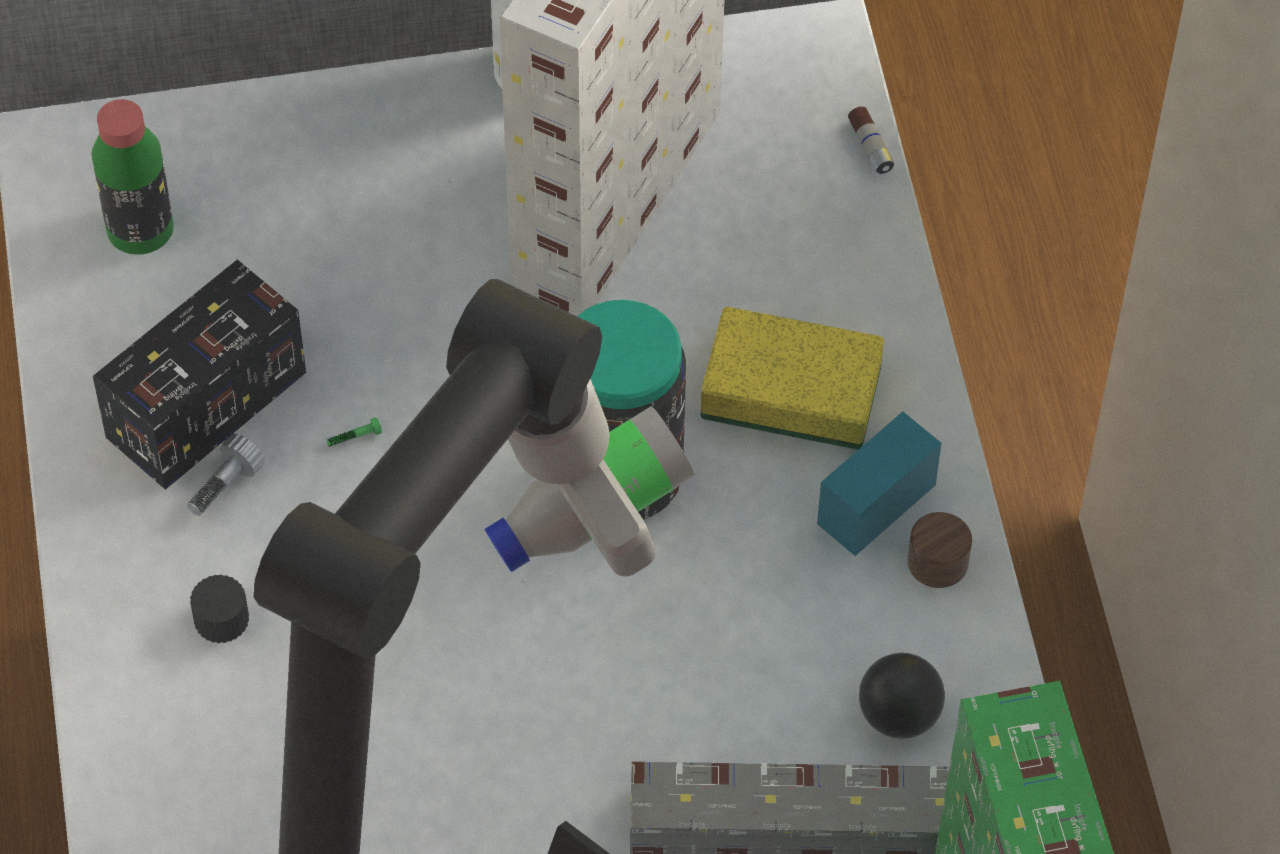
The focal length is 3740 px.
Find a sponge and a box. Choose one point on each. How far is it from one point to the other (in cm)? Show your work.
Sponge: pixel (791, 377), depth ≈ 242.7 cm
Box: pixel (200, 373), depth ≈ 237.6 cm
Gap across the image ≈ 37.8 cm
Depth gap = 242.7 - 237.6 = 5.1 cm
Straight-line distance = sqrt(gap across the image^2 + depth gap^2) = sqrt(37.8^2 + 5.1^2) = 38.1 cm
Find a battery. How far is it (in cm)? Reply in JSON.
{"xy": [871, 140], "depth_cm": 255.5}
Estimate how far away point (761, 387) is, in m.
2.423
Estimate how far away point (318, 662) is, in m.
1.866
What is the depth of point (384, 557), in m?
1.828
